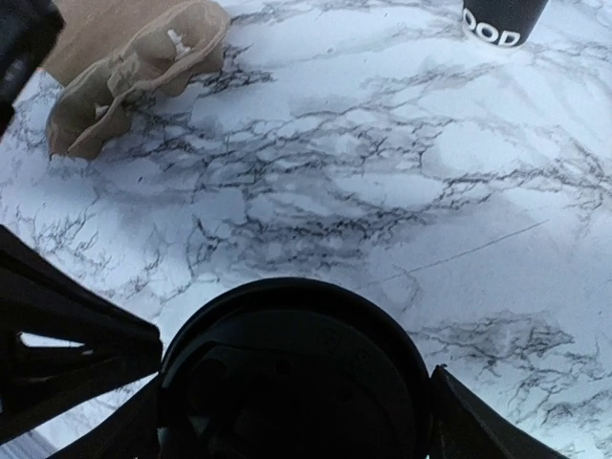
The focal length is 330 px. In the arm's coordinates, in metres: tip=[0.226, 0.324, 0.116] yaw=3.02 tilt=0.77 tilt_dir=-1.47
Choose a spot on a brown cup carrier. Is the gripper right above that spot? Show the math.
Brown cup carrier: pixel (177, 47)
Spot straight below the gripper: (301, 393)
Offset right in the image ≈ -0.144 m
Offset up in the image ≈ 0.283 m
Image right, in the arm's axes = (cos(yaw), sin(yaw)) = (cos(3.02), sin(3.02)) = (-0.993, 0.121)
Image up, in the arm's axes = (-sin(yaw), cos(yaw)) = (-0.121, -0.993)
Move = offset right × image right + offset up × image up = -0.144 × (-0.993, 0.121) + 0.283 × (-0.121, -0.993) = (0.109, -0.298) m
New position = tip + move = (0.226, 0.324) + (0.109, -0.298) = (0.335, 0.026) m
Length of the move = √(0.109² + (-0.298)²) = 0.317 m
Lined up (within 0.02 m)? 0.317 ≥ 0.02, so no
